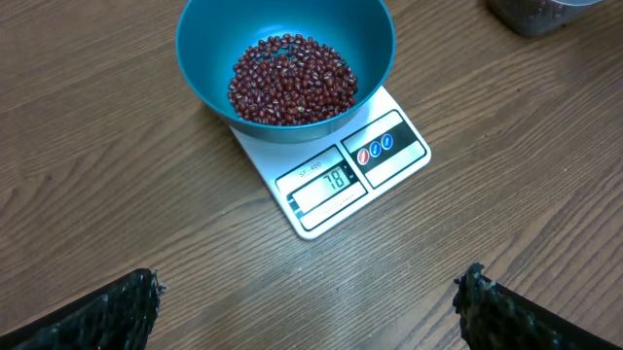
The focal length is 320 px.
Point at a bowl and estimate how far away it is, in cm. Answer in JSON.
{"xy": [224, 25], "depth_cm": 28.3}
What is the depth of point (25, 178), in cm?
30.3
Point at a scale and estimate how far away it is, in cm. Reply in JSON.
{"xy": [327, 174], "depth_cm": 29.2}
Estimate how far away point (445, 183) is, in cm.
31.3
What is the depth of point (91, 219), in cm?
29.2
